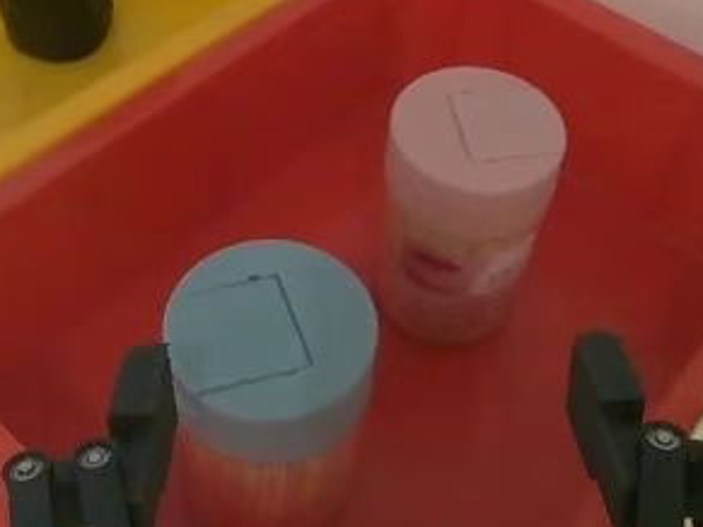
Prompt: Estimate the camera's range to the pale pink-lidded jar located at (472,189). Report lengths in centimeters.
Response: 24.0 cm

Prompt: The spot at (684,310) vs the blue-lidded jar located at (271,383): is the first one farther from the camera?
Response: yes

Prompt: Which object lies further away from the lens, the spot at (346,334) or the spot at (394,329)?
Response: the spot at (394,329)

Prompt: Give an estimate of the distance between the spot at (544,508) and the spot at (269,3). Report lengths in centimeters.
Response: 17.7 cm

